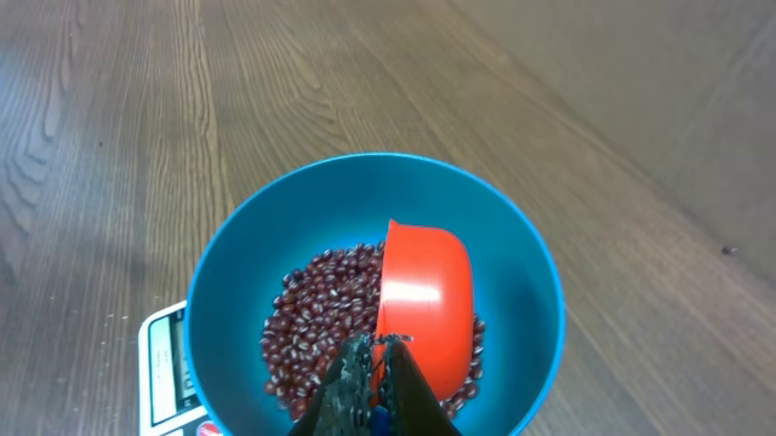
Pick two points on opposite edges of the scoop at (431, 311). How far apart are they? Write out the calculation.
Actual size ≈ 3.2 cm
Edges: (379, 306), (472, 316)
Apparent size = √((472 − 379)² + (316 − 306)²) = 94 px
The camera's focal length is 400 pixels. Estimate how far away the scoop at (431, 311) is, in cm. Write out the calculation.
Distance = focal length × actual size ÷ apparent size = 400 × 3.2 ÷ 94 = 13.6 cm
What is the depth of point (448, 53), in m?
0.516
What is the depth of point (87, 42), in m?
0.541
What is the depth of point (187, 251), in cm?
31.2
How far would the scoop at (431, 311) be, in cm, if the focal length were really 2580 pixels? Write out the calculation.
Distance = focal length × actual size ÷ apparent size = 2580 × 3.2 ÷ 94 = 87.8 cm
